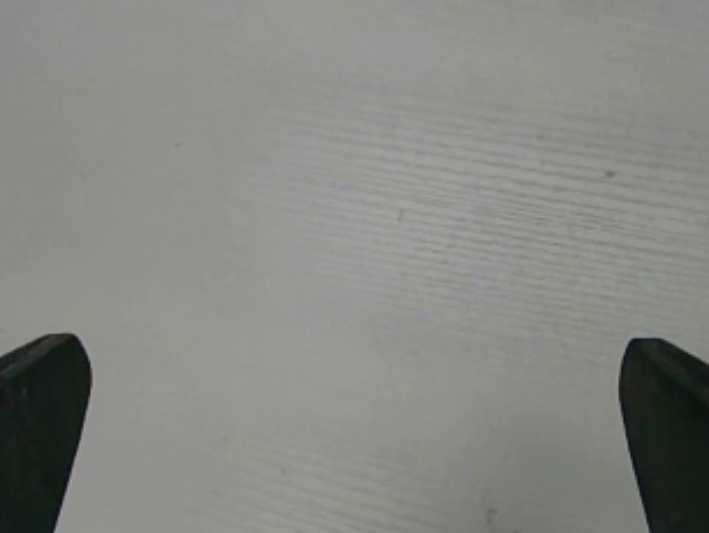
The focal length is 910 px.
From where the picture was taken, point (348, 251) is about 33.1 cm away.
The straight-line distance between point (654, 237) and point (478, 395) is 8.2 cm.
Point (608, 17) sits 32.0 cm from the camera.
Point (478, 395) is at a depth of 31.7 cm.
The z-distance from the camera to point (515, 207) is 32.0 cm.
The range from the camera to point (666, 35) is 31.5 cm.
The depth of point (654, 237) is 31.0 cm.
